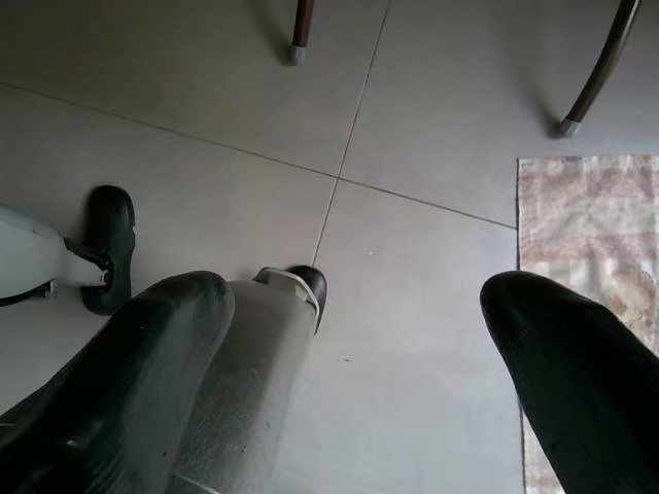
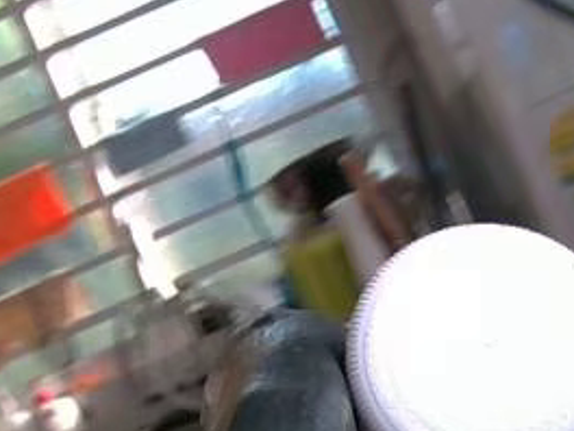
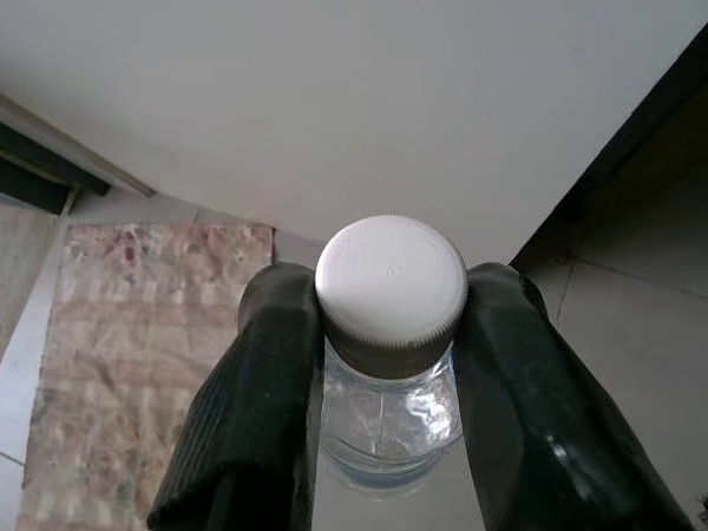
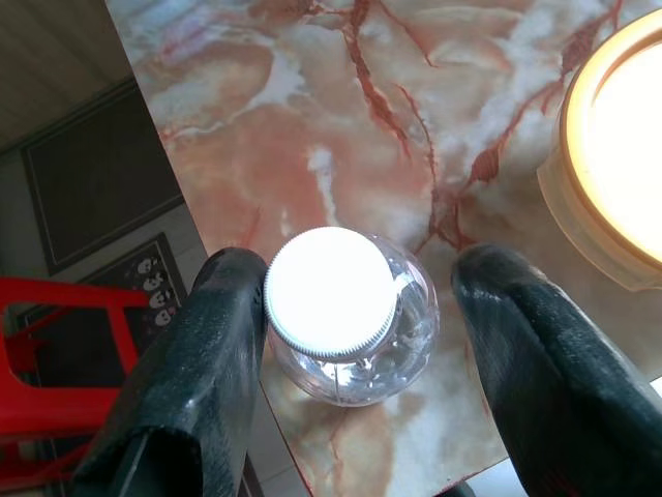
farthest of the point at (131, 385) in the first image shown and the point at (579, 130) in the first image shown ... The point at (579, 130) in the first image shown.
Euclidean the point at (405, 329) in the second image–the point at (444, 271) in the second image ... 0.3 inches.
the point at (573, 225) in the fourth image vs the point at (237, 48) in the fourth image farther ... The point at (237, 48) in the fourth image.
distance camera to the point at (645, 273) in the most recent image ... 5.9 inches.
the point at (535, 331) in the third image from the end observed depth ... 3.3 inches.
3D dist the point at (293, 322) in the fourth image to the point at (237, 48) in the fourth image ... 10.5 inches.
